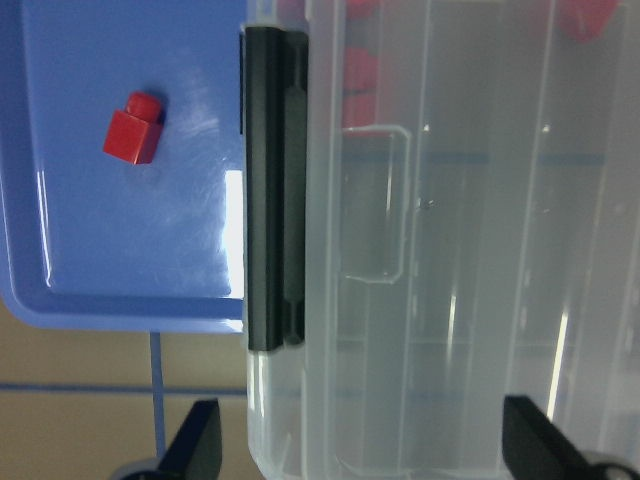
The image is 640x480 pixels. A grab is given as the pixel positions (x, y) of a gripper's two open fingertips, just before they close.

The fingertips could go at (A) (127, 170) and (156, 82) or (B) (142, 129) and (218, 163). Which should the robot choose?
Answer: A

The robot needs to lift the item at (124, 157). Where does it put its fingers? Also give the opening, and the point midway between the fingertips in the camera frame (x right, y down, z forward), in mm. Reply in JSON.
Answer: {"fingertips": [[99, 118], [179, 140]], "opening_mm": 71, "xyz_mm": [-160, -98, 405]}

